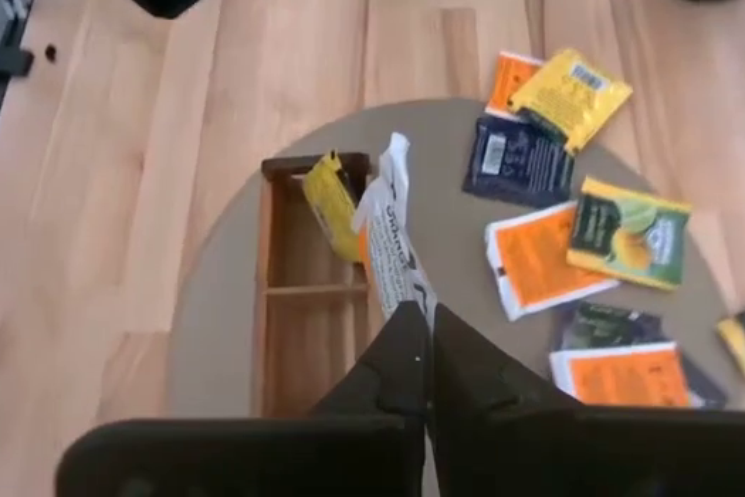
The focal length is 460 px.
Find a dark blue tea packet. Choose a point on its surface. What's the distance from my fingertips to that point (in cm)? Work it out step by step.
Where the fingertips would meet: pixel (422, 322), depth ≈ 10.9 cm
Dark blue tea packet: pixel (521, 164), depth ≈ 33.9 cm
Forward = object depth − fingertip depth = 33.9 − 10.9 = 23.0 cm
Right of the fingertips ≈ 9.6 cm
Down from the fingertips ≈ -7.8 cm
Distance = √(forward² + right² + down²) = √(23.0² + 9.6² + (-7.8)²) = 26.1 cm
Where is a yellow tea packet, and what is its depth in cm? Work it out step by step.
Position in the image: (569, 97)
Opposite edges: (535, 74), (605, 122)
Size in pixels = √((605 − 535)² + (122 − 74)²) = 85 px
True size ≈ 6.5 cm
Distance = focal length × true size / size in pixels = 460 × 6.5 / 85 = 35.2 cm
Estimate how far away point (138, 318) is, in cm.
33.8
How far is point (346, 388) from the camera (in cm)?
6.5
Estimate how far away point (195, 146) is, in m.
0.379
